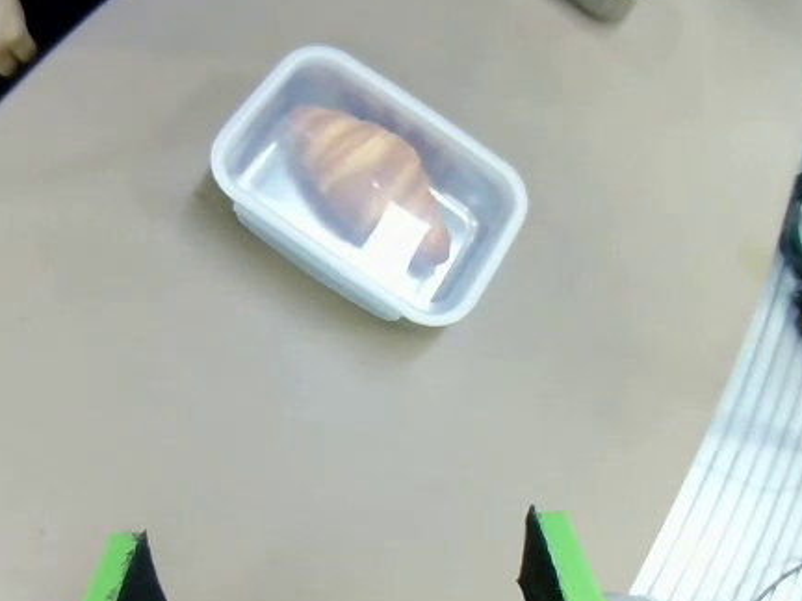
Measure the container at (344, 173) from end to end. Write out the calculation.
Physical size: about 19.8 cm
Edges: (242, 103), (493, 275)
Size in the image = sqrt((493 - 242)^2 + (275 - 103)^2) = 304 px
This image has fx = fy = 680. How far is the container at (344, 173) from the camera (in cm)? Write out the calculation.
Distance from the camera = focal length * physical size / size in the image = 680 * 19.8 / 304 = 44.3 cm
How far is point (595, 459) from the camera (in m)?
0.471
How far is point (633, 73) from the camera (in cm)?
55.5
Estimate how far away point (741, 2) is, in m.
0.622
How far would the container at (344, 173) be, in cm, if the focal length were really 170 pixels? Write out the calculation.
Distance from the camera = focal length * physical size / size in the image = 170 * 19.8 / 304 = 11.1 cm
